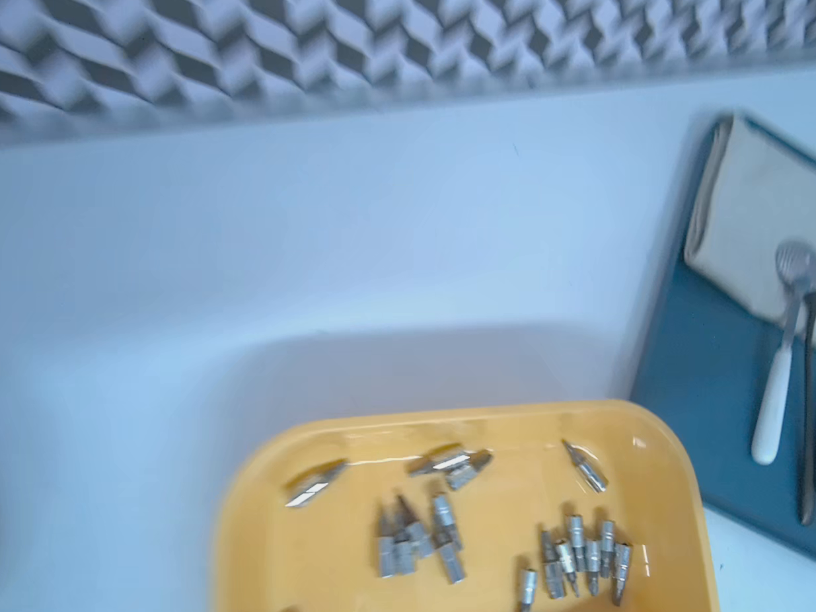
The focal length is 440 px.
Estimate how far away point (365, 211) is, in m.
0.318
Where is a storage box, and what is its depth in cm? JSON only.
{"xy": [232, 570], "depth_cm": 20.8}
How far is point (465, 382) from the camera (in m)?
0.303
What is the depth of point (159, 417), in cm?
25.8
